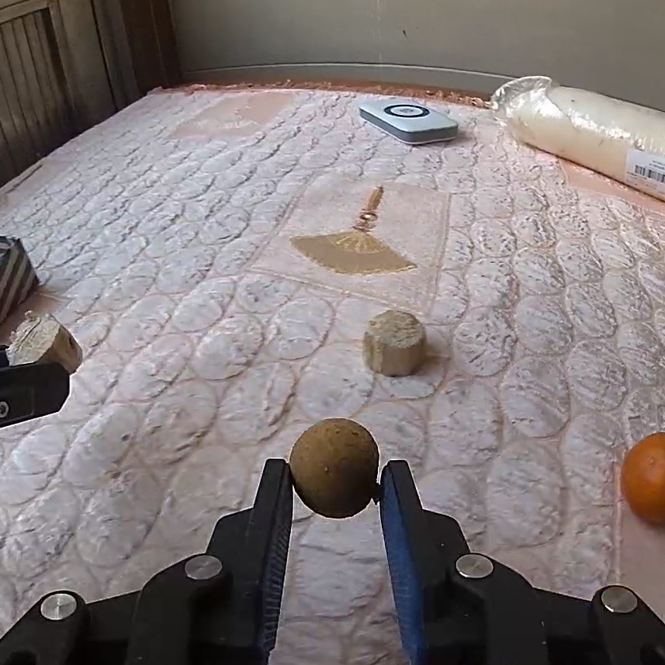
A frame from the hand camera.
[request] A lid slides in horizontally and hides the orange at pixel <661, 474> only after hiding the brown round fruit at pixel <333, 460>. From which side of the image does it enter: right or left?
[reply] left
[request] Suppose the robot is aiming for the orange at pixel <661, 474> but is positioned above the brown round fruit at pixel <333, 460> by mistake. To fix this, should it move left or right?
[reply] right
